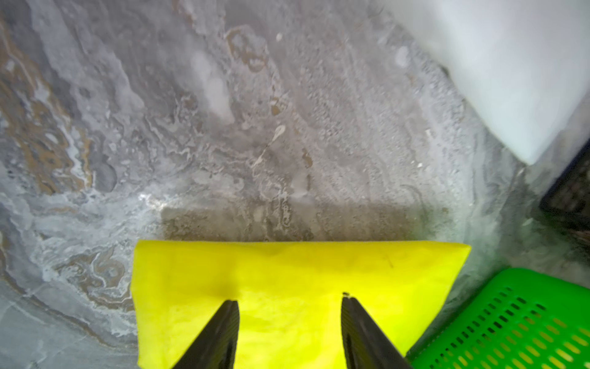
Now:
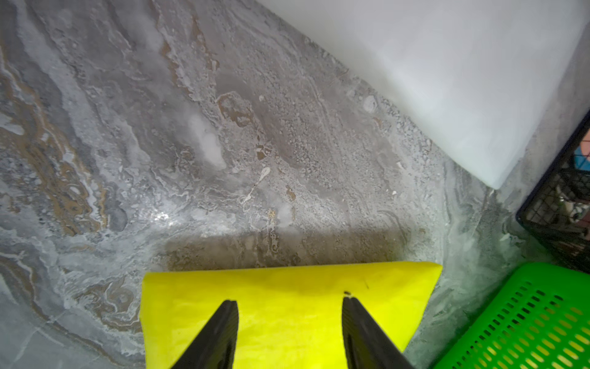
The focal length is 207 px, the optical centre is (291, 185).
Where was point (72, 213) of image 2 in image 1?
[49, 167]
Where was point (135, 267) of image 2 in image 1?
[126, 236]
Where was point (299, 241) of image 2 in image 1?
[313, 215]
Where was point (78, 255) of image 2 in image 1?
[57, 219]
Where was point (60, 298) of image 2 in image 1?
[37, 269]
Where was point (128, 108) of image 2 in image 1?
[116, 36]
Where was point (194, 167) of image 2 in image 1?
[197, 119]
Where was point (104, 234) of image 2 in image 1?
[89, 195]
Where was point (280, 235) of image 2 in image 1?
[292, 207]
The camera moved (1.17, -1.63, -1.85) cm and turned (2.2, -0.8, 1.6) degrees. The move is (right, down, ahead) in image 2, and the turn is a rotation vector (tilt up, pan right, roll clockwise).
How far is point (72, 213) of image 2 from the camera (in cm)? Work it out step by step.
In image 1: (49, 167)
Lens distortion: small
With the camera's turn undone = (49, 167) rotated by (-2.2, 0.8, -1.6) degrees = (56, 182)
Disparity in y = 182 − 213 = -31 px
Pixels from centre = 182 − 185 = -3 px
Depth = (focal length × move down − pixels from centre × move ahead) / disparity = (207 × (-1.63) − (-3) × (-1.85)) / (-31) = (-337.41 − 5.55) / (-31) = -342.96 / (-31) = 11.1 cm
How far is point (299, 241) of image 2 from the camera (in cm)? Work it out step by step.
In image 1: (313, 215)
Lens distortion: small
With the camera's turn undone = (313, 215) rotated by (-2.2, 0.8, -1.6) degrees = (317, 223)
Disparity in x = 317 − 299 = 18 px
Pixels from centre = 317 − 291 = 26 px
Depth = (focal length × move right − pixels from centre × move ahead) / disparity = (207 × 1.17 − 26 × (-1.85)) / 18 = (242.19 − (-48.1)) / 18 = 290.29 / 18 = 16.1 cm
